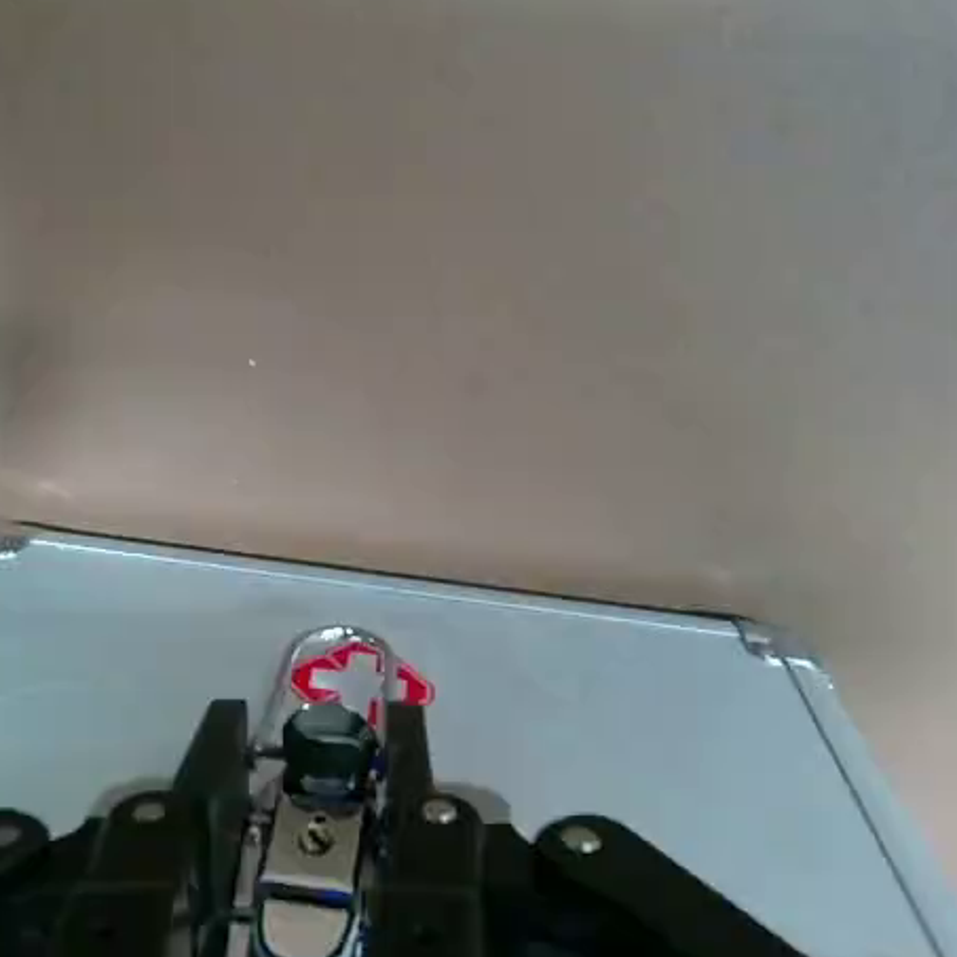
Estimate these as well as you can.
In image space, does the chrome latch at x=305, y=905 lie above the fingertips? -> No.
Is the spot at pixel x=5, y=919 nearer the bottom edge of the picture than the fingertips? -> Yes.
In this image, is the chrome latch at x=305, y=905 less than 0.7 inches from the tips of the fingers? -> No.
